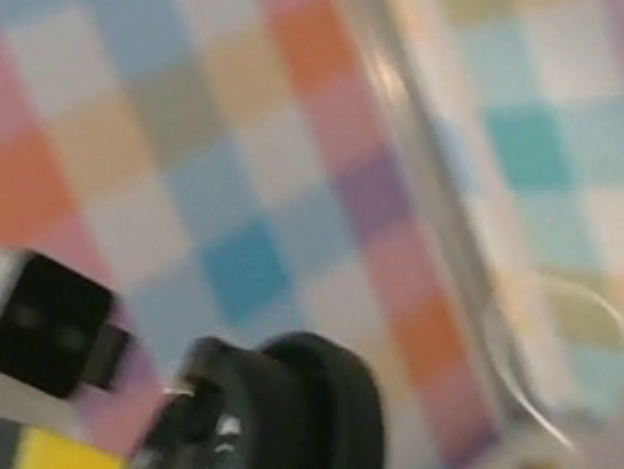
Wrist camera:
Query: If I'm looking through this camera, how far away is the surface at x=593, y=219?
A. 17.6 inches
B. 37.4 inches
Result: B
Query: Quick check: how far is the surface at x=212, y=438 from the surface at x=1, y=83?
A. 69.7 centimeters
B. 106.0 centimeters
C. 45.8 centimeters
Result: A
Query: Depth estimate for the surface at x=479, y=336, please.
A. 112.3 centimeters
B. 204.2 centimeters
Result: A
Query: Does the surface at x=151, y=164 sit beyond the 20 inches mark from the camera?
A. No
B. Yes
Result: B
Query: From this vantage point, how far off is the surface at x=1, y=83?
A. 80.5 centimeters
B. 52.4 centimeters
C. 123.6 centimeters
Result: A
